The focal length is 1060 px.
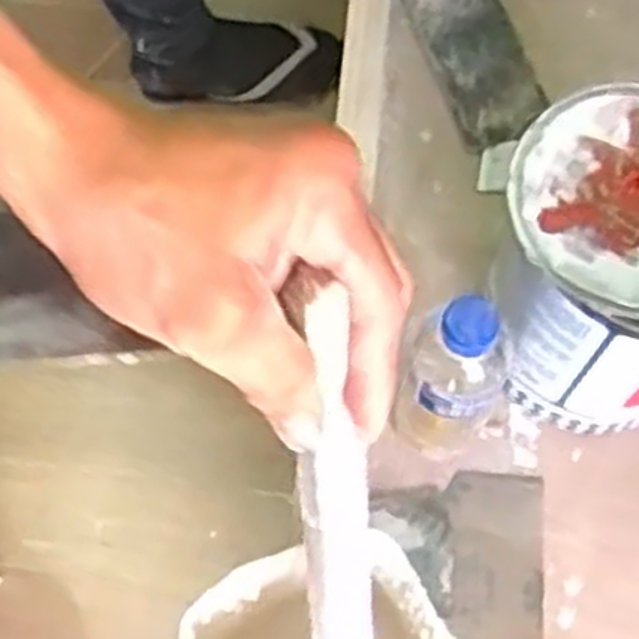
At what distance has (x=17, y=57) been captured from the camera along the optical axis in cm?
27.8

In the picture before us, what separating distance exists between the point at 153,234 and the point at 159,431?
0.832 meters

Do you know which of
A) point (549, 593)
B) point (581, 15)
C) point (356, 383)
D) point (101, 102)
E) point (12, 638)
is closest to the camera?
point (101, 102)

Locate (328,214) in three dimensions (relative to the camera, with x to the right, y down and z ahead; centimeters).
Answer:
(0.2, -2.8, 28.7)

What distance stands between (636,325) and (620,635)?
0.820ft

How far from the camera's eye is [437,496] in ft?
2.523

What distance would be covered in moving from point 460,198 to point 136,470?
452 mm

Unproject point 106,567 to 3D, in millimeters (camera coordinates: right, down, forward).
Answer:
(-211, 245, 1071)

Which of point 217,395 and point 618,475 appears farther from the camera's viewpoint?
point 217,395

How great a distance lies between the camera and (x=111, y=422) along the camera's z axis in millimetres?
1092

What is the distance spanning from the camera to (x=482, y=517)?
765 millimetres

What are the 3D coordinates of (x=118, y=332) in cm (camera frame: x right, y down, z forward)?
(-5.7, 0.4, 30.1)

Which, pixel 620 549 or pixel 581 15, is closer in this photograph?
pixel 620 549

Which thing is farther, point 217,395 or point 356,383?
point 217,395

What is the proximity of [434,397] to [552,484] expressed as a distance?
17.6cm

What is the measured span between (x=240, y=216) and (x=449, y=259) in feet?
1.906

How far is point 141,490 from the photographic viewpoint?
1.084 m

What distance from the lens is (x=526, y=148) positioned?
635 millimetres

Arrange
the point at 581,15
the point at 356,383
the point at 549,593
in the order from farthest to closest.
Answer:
the point at 581,15
the point at 549,593
the point at 356,383

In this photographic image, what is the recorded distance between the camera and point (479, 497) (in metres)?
0.768

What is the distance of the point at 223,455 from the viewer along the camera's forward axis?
108.5 centimetres

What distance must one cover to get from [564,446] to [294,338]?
523mm

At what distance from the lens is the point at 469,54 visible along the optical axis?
2.965ft
